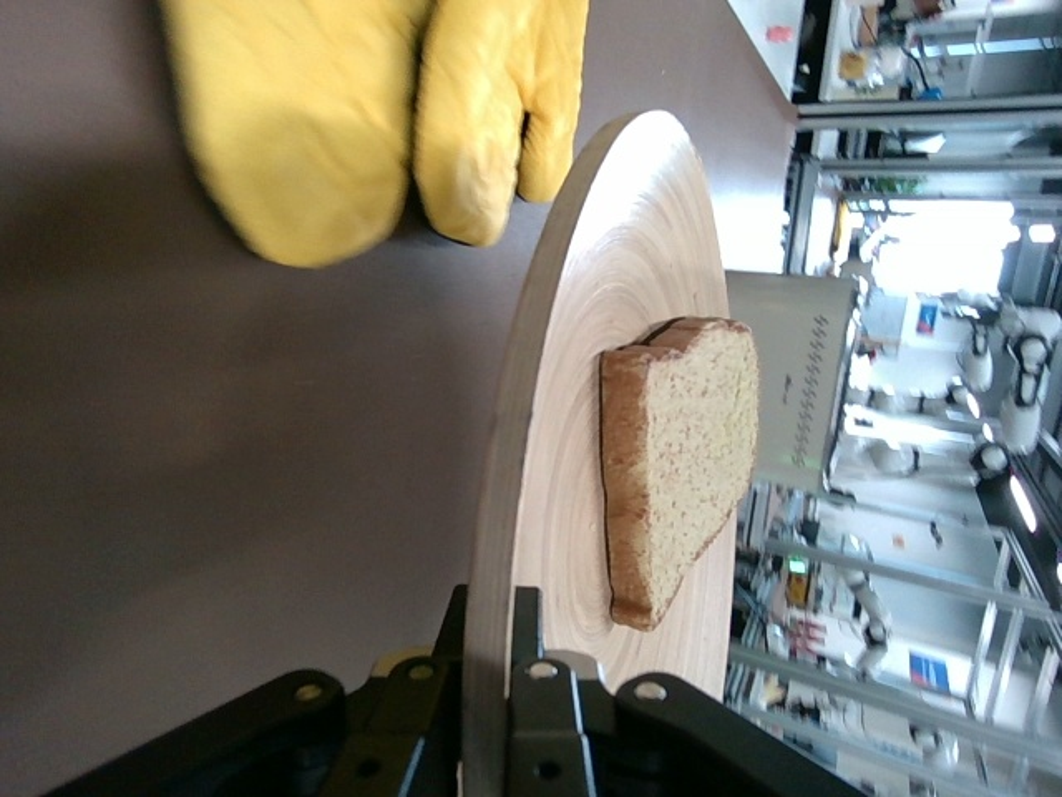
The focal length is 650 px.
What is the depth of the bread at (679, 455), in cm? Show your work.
Actual size ≈ 10.8 cm
Edges: (679, 319), (679, 586)
Apparent size = 586 − 319 = 267 px
Distance = focal length × actual size ÷ apparent size = 650 × 10.8 ÷ 267 = 26.3 cm
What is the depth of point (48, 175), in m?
0.156
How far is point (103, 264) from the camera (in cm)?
17.0
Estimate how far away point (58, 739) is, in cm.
17.9
